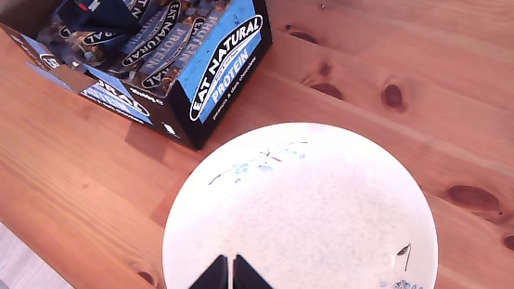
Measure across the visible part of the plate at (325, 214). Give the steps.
Real size ≈ 19.4 cm
Edge pixels: (162, 257), (434, 228)
Size in pixels = sqrt((434 - 162)^2 + (257 - 228)^2) = 274 px
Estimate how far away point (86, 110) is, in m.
0.461
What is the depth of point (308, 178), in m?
0.349
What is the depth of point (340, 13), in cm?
42.9
